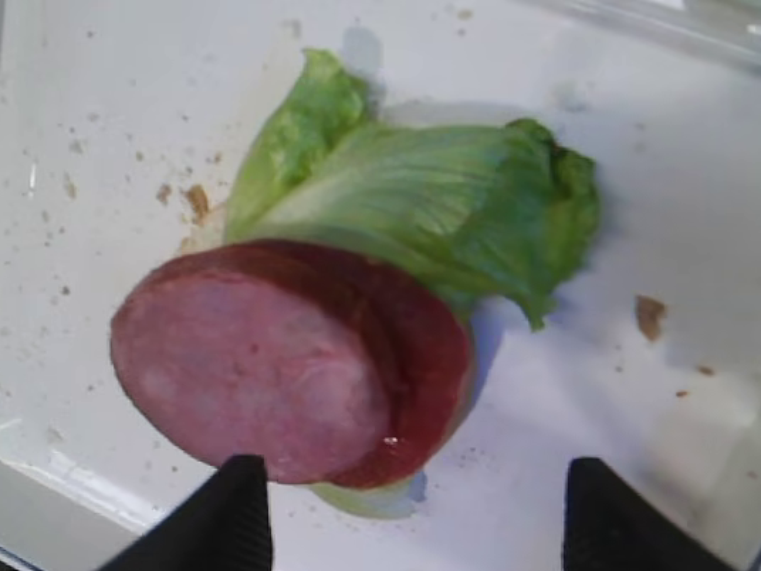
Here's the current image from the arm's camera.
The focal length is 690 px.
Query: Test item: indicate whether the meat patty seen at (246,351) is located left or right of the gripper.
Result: Left.
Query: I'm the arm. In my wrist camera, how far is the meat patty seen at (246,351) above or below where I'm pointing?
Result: 1.5 cm up.
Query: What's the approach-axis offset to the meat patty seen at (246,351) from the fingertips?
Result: 3.4 cm.
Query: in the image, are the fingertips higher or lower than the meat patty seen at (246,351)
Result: Lower.
